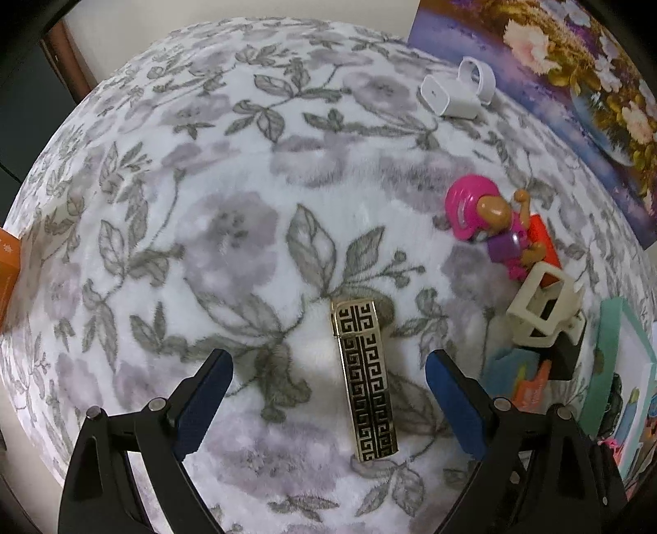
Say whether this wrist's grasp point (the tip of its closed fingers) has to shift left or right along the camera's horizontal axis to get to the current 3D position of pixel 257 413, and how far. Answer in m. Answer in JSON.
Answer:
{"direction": "left", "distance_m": 0.035}

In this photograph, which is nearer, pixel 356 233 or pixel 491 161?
pixel 356 233

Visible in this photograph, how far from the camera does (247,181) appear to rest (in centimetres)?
14.1

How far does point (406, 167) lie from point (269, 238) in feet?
0.32

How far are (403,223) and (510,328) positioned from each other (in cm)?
9.9

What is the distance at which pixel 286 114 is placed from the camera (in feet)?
0.53

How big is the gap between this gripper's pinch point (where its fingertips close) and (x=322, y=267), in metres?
0.04

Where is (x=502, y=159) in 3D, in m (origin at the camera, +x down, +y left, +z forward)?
(-0.109, -0.156, 0.165)

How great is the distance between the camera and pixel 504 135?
17.5 cm

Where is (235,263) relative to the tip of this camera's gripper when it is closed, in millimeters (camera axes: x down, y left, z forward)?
(-45, 49, 0)

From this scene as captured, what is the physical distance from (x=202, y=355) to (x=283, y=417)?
5.3 cm

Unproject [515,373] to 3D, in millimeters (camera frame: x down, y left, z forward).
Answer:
(51, -106, 106)

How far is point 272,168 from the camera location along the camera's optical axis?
0.14m

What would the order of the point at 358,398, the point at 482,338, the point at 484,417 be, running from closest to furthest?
the point at 484,417 → the point at 358,398 → the point at 482,338

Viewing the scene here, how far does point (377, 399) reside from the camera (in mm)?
105

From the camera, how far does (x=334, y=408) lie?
0.382 ft

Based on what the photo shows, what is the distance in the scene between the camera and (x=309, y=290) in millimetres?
130

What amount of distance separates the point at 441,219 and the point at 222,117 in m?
0.18

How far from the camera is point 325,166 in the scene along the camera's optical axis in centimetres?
14.1

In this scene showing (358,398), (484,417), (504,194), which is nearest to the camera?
(484,417)

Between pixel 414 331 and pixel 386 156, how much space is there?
0.349 ft

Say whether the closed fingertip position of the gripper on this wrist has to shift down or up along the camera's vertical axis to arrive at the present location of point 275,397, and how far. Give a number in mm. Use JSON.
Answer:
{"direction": "down", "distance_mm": 23}

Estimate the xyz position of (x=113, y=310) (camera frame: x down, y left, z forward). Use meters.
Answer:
(0.019, 0.138, 0.119)

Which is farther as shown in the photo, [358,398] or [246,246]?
[246,246]

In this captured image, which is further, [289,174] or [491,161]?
[491,161]

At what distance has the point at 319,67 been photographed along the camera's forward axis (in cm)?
18.2

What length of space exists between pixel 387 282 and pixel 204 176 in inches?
5.23
